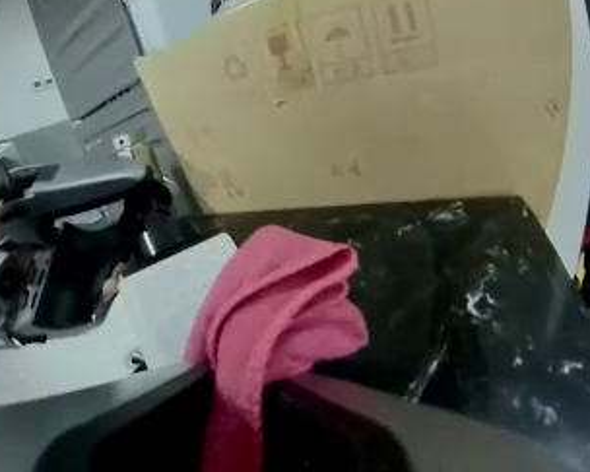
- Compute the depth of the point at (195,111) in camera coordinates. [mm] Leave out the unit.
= 358
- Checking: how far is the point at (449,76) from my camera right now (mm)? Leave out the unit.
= 245
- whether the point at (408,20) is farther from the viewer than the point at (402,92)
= No
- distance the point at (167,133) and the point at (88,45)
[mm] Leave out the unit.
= 623
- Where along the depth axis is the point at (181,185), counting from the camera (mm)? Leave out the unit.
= 468
